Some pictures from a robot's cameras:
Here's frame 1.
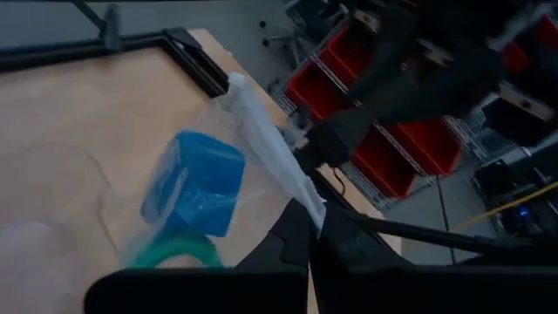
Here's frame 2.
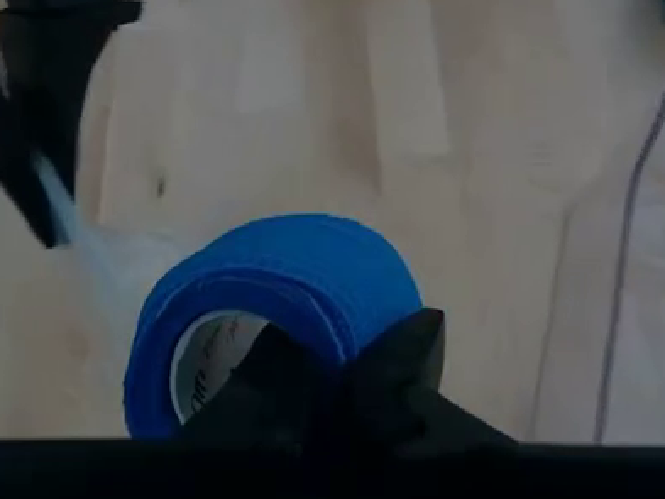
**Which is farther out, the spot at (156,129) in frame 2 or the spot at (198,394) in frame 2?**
the spot at (156,129) in frame 2

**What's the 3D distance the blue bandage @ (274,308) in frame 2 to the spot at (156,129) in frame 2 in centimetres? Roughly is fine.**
29 cm

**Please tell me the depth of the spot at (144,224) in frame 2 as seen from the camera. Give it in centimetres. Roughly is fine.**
32 cm

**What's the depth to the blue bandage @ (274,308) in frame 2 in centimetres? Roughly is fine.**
9 cm

